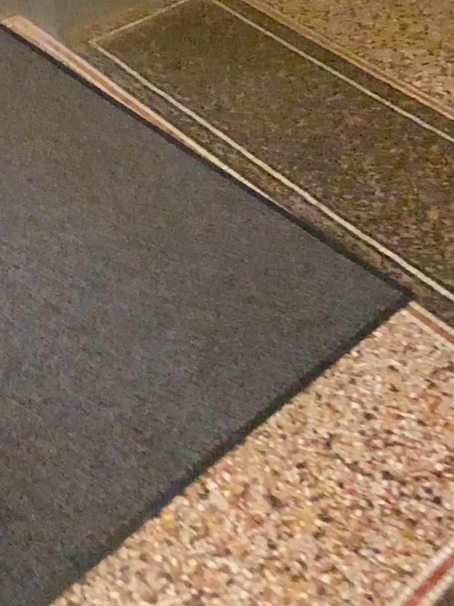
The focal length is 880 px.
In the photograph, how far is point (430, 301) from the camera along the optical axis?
2.05m

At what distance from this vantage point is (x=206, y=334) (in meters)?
1.96

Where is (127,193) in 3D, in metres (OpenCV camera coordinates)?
(-0.26, -0.29, 2.28)

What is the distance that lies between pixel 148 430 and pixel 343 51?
1.54 m

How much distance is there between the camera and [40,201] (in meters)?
2.25

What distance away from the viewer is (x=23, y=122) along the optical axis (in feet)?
8.14

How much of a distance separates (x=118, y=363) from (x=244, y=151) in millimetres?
803

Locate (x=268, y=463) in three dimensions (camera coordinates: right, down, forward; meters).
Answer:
(0.08, 0.31, 1.75)

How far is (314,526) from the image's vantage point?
1664mm

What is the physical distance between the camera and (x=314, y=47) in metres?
2.79

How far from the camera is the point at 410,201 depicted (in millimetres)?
2297

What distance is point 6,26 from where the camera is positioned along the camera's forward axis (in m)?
2.83

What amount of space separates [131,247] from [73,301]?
216 mm

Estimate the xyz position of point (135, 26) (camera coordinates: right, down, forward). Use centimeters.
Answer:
(-30, -90, 283)

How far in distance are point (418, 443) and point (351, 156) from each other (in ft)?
3.06

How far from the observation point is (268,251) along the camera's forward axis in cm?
214
